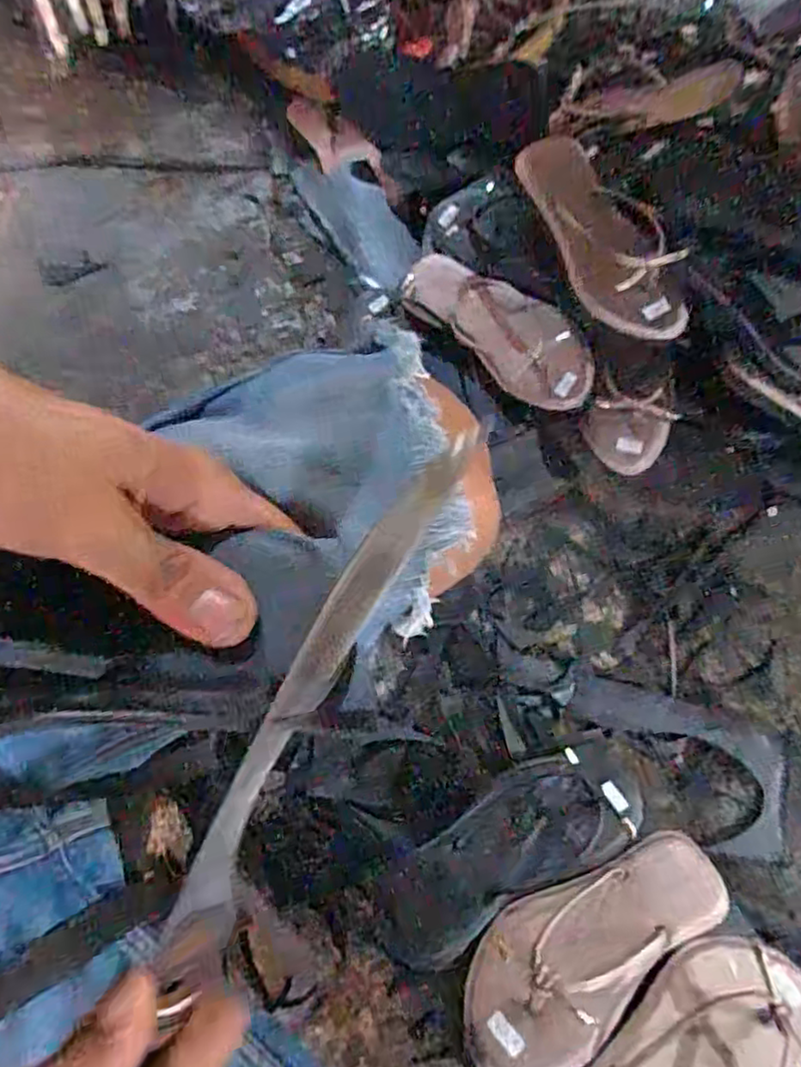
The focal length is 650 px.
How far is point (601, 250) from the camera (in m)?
0.604
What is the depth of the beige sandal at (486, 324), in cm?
67.6
